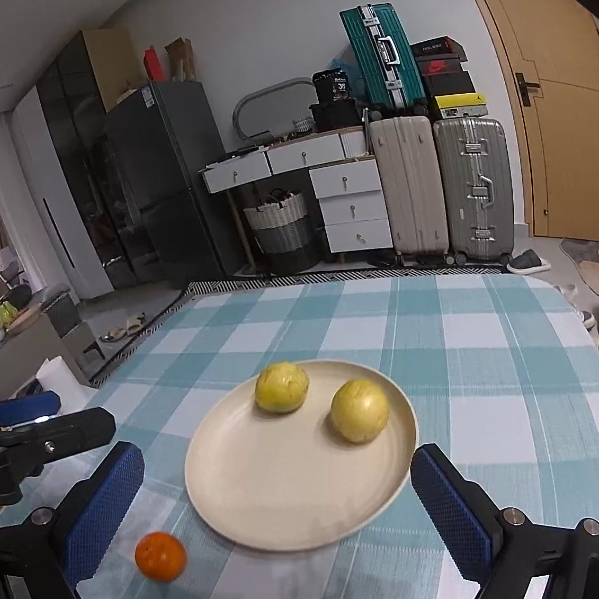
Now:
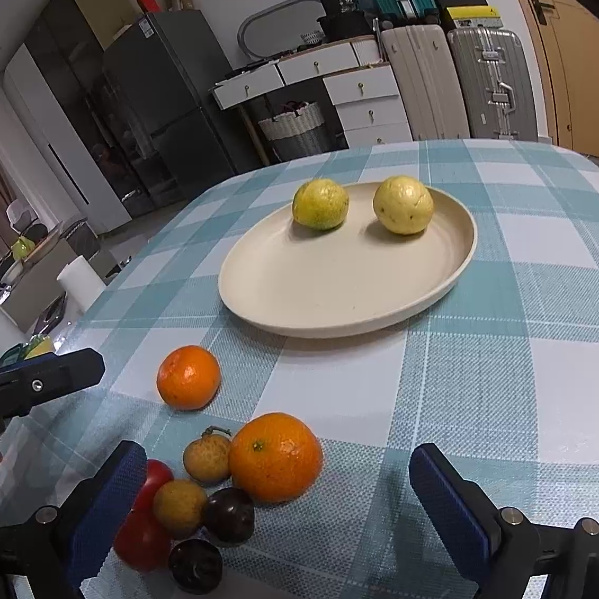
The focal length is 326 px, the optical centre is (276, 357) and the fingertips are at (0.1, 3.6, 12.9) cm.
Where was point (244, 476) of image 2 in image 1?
out of view
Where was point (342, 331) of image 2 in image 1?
[282, 550]
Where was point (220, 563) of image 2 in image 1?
out of view
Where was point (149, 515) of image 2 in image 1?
out of view
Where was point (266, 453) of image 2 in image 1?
out of view
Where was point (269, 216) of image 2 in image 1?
[233, 391]
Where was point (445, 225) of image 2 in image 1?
[394, 422]
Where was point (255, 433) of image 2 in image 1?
out of view
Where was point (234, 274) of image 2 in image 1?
[198, 456]
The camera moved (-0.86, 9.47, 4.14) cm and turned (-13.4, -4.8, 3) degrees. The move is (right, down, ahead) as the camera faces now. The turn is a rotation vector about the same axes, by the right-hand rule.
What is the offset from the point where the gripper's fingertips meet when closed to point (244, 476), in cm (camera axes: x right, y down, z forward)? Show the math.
Same point in image 1: out of view, so can't triangulate
Depth ≈ 13.4 cm
Right of the camera ≈ -1.4 cm
Down from the camera ≈ 5.2 cm
From the fingertips = (right, down, depth) - fingertips = (-1.4, 5.2, 13.4) - (0.1, 3.6, 12.9) = (-1.5, 1.6, 0.5) cm
Between the fingers? maybe
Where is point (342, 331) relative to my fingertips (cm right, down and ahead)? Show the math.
Same point in image 1: (282, 550)
Lens distortion: too large to triangulate
Depth ≈ 17.6 cm
Right of the camera = (x - centre x) · depth / focal length = (342 - 276) · 17.6 / 326 = 3.6 cm
Down from the camera = (y - centre y) · depth / focal length = (331 - 357) · 17.6 / 326 = -1.4 cm
From the fingertips = (right, down, depth) - fingertips = (3.6, -1.4, 17.6) - (0.1, 3.6, 12.9) = (3.5, -5.0, 4.7) cm
Between the fingers? no
